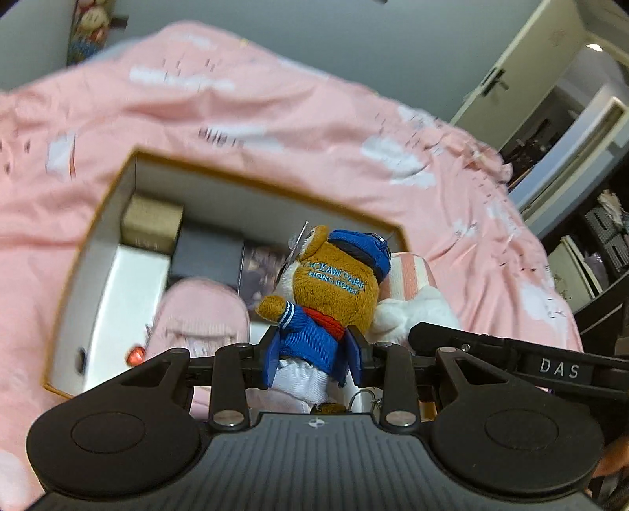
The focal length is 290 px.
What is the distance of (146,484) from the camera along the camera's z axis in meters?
0.04

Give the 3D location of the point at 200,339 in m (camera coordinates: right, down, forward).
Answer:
(-0.094, 0.062, 0.220)

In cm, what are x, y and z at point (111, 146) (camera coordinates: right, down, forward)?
(-25.0, -14.2, 27.4)

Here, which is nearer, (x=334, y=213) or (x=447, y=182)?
(x=334, y=213)

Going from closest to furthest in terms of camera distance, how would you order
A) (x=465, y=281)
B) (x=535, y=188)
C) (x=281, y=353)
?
(x=281, y=353)
(x=465, y=281)
(x=535, y=188)

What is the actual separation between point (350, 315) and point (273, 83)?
1.745 ft

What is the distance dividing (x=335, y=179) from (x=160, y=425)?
0.45m

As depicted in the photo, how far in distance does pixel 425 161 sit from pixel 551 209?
1.64 m

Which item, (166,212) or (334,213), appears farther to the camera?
(334,213)

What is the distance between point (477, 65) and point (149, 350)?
2232 mm

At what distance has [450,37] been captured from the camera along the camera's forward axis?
132.4 centimetres

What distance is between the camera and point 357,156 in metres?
0.53

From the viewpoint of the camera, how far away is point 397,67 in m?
1.54

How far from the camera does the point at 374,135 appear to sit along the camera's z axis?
0.61m

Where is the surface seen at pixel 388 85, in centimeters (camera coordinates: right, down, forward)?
(47.7, -117.3, 164.2)

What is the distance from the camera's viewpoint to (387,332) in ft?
0.60

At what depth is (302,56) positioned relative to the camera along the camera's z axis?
4.879ft

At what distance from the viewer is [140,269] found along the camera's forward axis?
0.25 meters

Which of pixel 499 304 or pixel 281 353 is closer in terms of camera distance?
pixel 281 353

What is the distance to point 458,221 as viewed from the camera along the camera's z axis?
65.0cm

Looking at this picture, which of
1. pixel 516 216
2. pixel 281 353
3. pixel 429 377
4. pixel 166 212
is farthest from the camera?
pixel 516 216

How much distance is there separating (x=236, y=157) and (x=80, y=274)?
291 mm

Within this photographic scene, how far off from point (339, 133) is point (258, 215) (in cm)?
32.6
